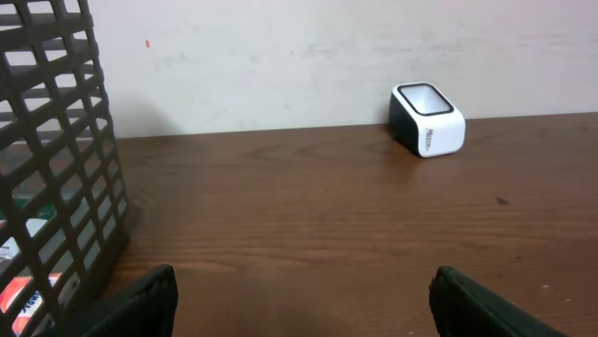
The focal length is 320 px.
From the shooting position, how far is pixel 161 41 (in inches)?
20.73

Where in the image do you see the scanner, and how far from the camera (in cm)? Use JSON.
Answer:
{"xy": [428, 119], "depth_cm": 47.4}

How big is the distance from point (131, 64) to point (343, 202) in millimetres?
429

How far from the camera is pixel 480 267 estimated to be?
0.307m

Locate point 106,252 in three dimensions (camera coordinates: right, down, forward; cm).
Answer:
(-18.8, 8.2, 30.8)

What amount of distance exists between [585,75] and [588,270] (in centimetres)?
50.3

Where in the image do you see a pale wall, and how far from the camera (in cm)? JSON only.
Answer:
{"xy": [309, 54], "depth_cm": 55.0}

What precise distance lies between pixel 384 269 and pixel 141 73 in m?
0.504

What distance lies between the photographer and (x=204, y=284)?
29.9 cm

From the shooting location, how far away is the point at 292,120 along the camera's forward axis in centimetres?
60.8

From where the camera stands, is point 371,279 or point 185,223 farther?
point 185,223

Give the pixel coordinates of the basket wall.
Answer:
(55, 170)

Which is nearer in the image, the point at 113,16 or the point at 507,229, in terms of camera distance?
the point at 507,229

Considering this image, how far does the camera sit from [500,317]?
0.063 m

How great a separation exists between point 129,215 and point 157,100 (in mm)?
258

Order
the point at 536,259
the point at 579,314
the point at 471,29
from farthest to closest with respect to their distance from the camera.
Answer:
the point at 471,29 → the point at 536,259 → the point at 579,314

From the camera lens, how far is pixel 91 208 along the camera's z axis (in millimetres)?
278

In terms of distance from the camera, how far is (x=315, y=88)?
1.901 ft

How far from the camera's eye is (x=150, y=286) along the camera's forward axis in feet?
0.279

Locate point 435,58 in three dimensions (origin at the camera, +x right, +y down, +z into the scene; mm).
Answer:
(247, -198, 567)
